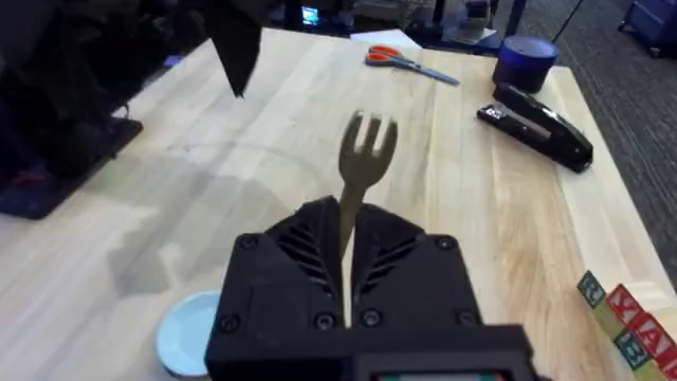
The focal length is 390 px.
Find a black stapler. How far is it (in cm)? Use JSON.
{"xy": [546, 132], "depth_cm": 57.8}
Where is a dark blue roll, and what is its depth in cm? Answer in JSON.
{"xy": [527, 54], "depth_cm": 67.9}
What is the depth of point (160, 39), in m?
0.32
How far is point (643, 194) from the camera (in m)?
1.90
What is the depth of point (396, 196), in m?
0.50
